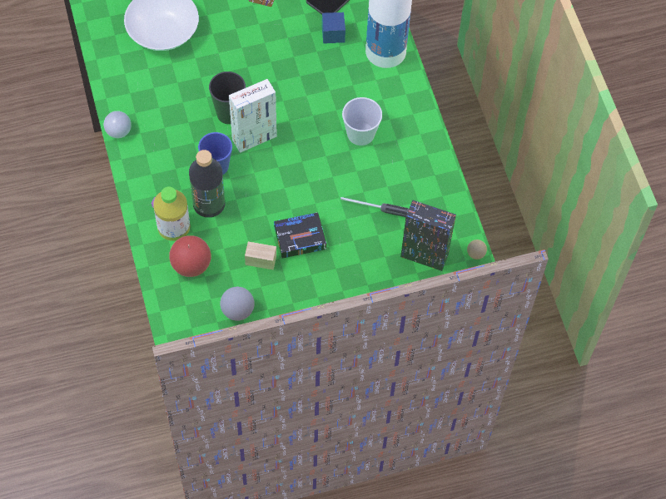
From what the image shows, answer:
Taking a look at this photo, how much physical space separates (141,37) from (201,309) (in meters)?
0.661

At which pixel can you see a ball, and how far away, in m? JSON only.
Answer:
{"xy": [117, 124], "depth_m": 3.131}

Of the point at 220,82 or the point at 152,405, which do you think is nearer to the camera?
the point at 220,82

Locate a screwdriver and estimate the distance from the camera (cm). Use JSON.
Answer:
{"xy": [384, 207], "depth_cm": 309.5}

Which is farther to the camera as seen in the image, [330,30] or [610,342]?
[610,342]

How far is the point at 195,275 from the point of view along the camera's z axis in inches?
118.29

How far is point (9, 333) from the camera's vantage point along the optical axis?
3738 millimetres

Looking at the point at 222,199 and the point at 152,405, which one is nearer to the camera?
the point at 222,199

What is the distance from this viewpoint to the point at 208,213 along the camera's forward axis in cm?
308.0

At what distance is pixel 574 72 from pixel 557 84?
13.2cm

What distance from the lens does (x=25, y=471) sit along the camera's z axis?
3579 mm

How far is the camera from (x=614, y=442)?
11.949 ft

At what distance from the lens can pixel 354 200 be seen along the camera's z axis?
3107 mm

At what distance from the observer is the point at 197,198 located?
3.035m

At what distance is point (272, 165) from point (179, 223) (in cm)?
25.9

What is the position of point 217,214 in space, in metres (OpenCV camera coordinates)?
(-0.235, -0.072, 3.096)

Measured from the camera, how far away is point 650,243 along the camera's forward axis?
3888 mm

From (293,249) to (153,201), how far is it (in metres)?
0.308

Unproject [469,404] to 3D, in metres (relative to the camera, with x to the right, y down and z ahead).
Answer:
(0.298, 0.338, 3.308)
